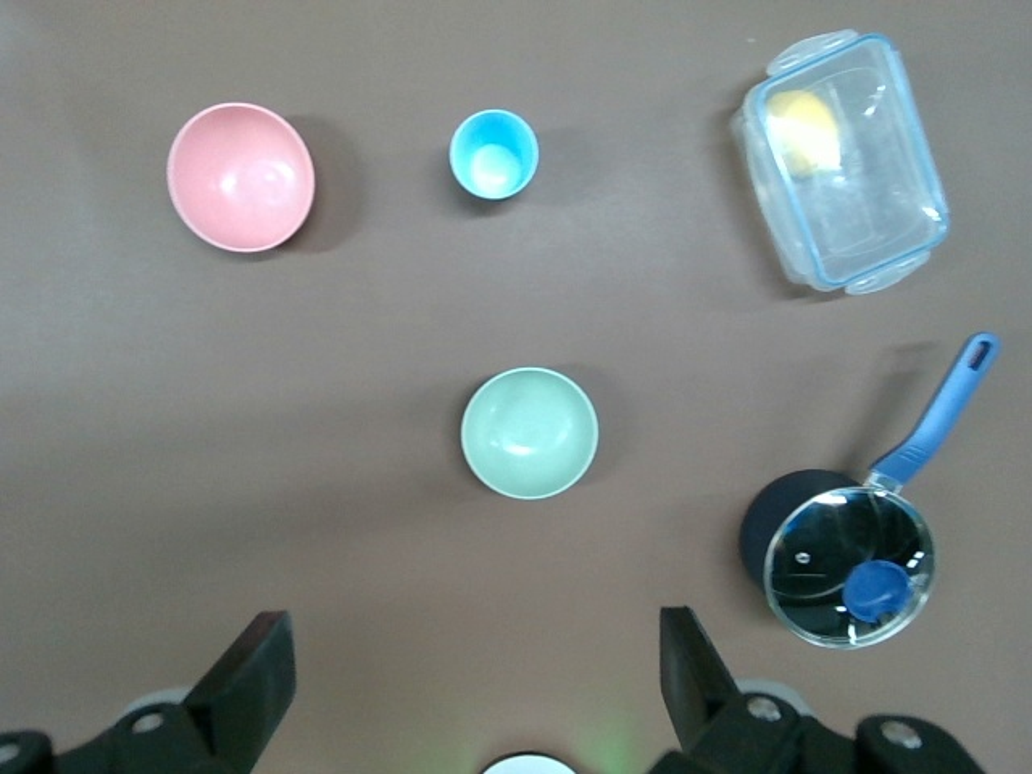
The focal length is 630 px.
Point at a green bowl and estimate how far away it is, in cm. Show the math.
Position in the image: (528, 423)
Edge pixels: (461, 433), (597, 433)
Size in pixels = 597 - 461 = 136 px
Actual size ≈ 14.1 cm
Depth = focal length · actual size / size in pixels = 630 · 14.1 / 136 = 65.3 cm
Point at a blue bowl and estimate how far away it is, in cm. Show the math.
Position in the image: (492, 153)
Edge pixels: (494, 110), (494, 199)
Size in pixels = 199 - 110 = 89 px
Actual size ≈ 8.6 cm
Depth = focal length · actual size / size in pixels = 630 · 8.6 / 89 = 60.9 cm
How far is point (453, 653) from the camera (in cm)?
71.7
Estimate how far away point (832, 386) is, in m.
0.67
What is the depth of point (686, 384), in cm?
67.0
